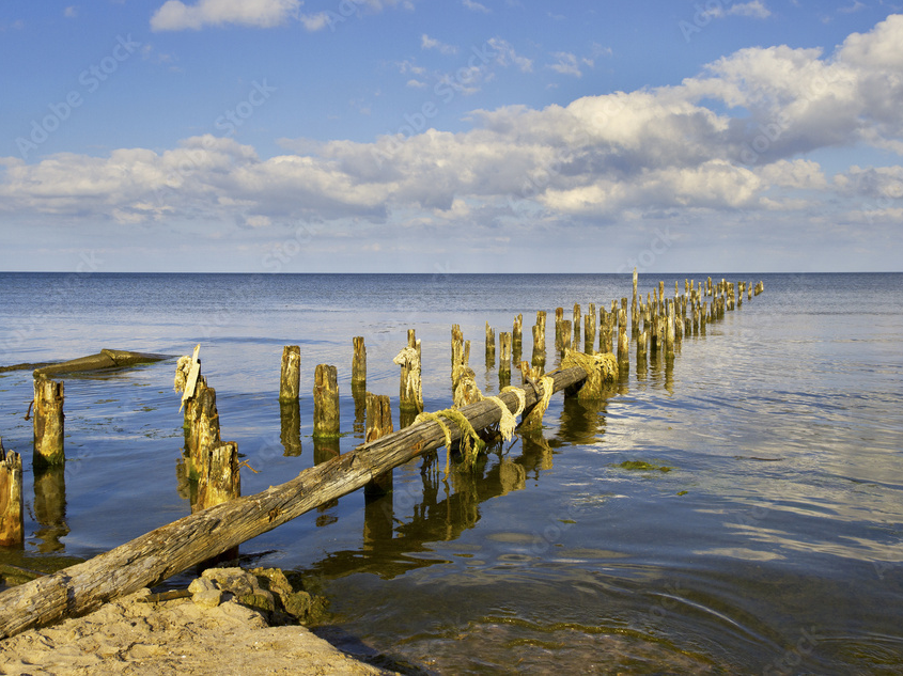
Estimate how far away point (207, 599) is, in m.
4.941
